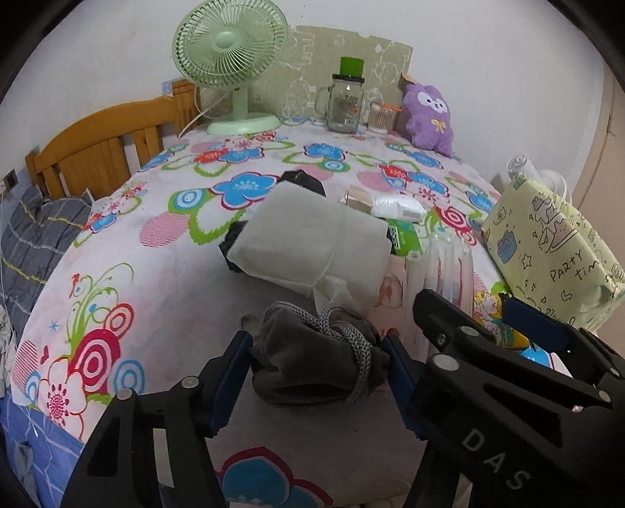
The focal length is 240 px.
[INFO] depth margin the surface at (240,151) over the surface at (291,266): 22.2 cm
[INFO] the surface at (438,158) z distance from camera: 45.1 cm
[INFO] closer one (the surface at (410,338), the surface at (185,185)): the surface at (410,338)
